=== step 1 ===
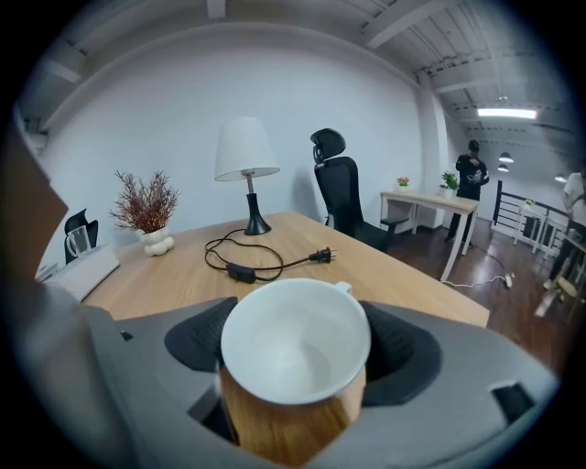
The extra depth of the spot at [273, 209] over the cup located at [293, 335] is 1087 millimeters.
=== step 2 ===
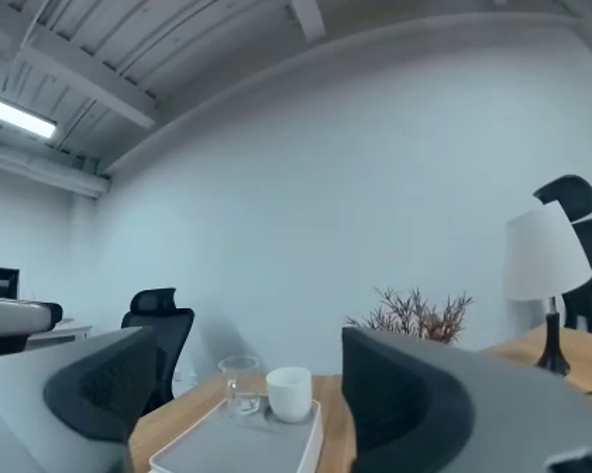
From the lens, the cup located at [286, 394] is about 334 millimeters away.
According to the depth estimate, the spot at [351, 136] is 1215 millimeters from the camera.
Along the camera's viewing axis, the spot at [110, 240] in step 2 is 1843 millimeters out.
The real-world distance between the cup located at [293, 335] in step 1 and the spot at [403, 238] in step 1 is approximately 2298 millimeters.
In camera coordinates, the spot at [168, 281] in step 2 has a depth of 1487 millimeters.
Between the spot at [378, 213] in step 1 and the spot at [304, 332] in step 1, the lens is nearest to the spot at [304, 332] in step 1.
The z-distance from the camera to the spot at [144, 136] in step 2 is 1695 millimeters.
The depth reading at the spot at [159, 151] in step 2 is 1742 millimeters.
